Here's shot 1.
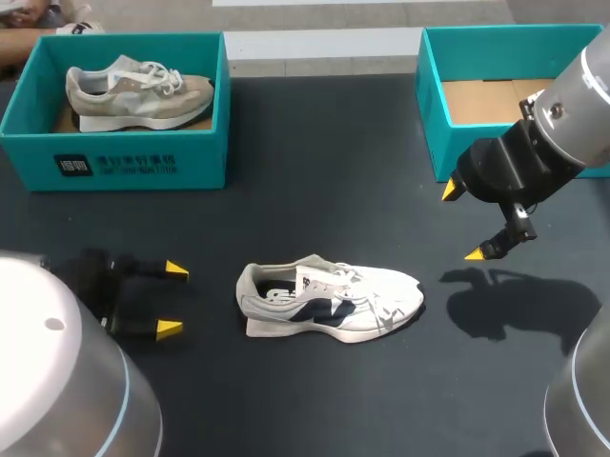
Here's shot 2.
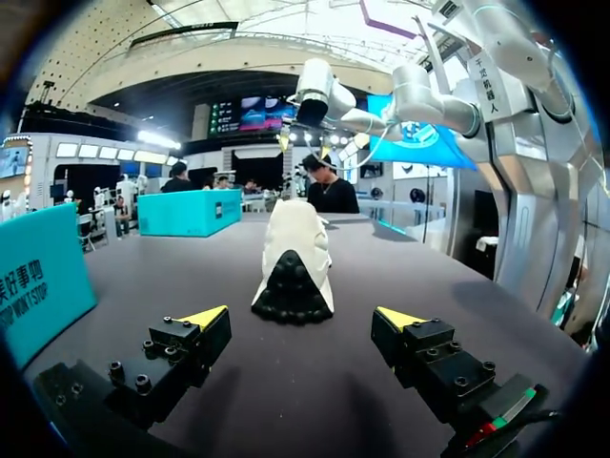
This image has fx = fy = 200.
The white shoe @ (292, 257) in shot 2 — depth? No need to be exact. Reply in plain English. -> The white shoe @ (292, 257) in shot 2 appears at a camera distance of 0.2 meters.
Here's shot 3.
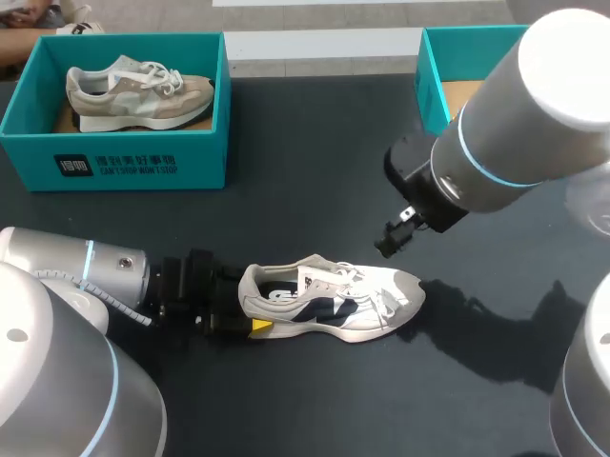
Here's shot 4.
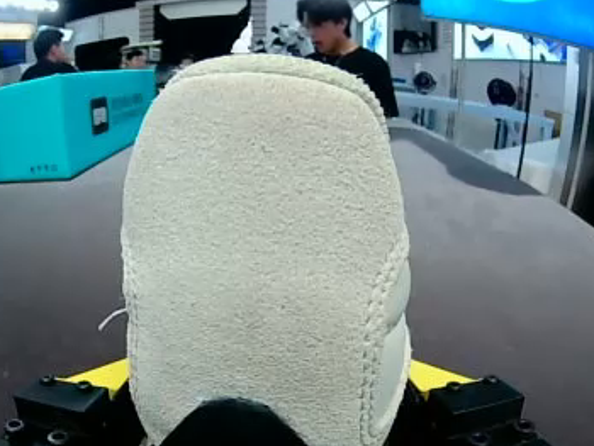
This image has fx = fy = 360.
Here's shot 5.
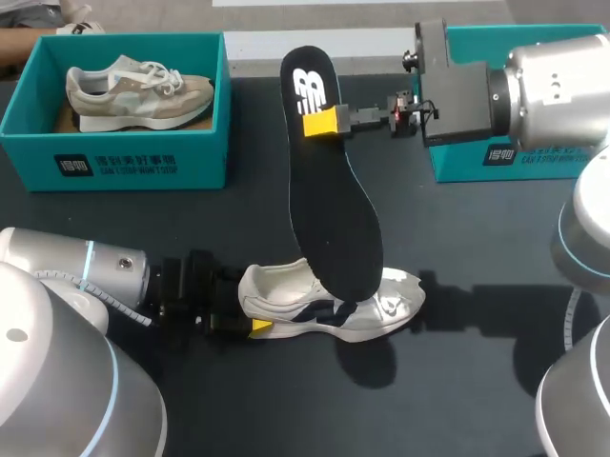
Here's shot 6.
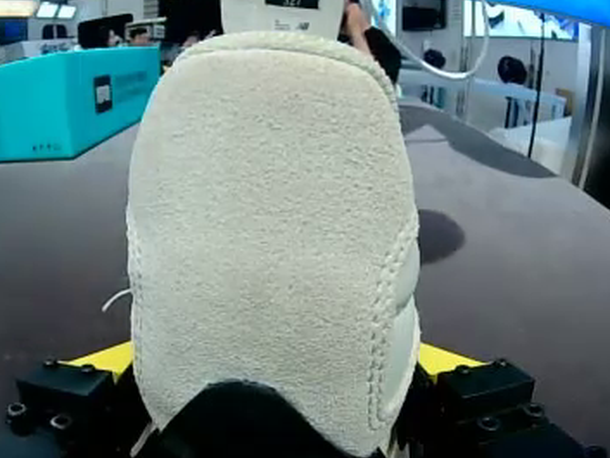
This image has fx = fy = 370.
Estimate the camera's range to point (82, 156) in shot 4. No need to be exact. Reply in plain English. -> Seen from the camera, point (82, 156) in shot 4 lies at a depth of 0.4 meters.
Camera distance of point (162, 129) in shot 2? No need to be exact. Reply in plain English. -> Point (162, 129) in shot 2 has a depth from the camera of 4.8 meters.
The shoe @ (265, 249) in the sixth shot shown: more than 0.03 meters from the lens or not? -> Yes.
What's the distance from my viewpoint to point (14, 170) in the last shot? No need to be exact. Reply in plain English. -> Point (14, 170) in the last shot appears at a camera distance of 0.4 meters.
